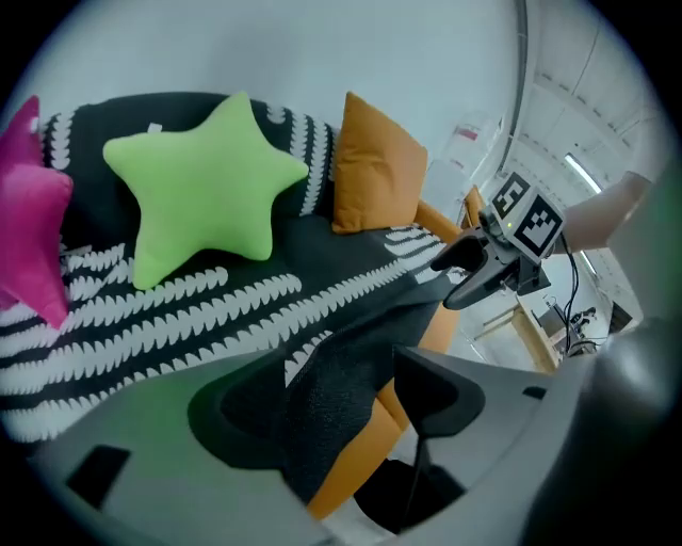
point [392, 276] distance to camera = 39 centimeters
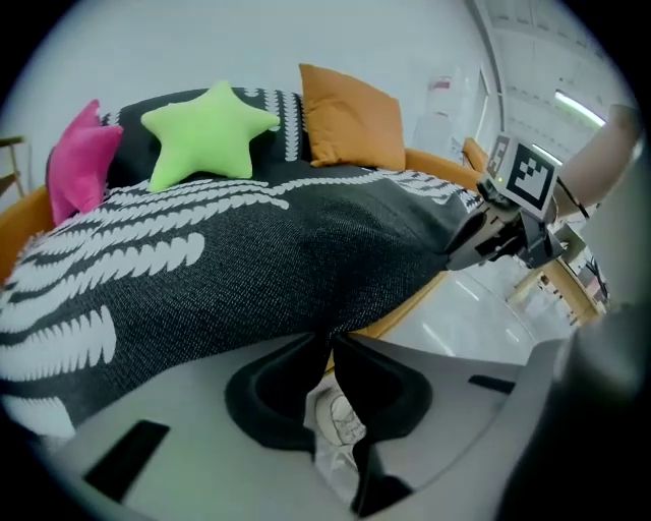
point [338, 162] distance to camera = 46 centimeters
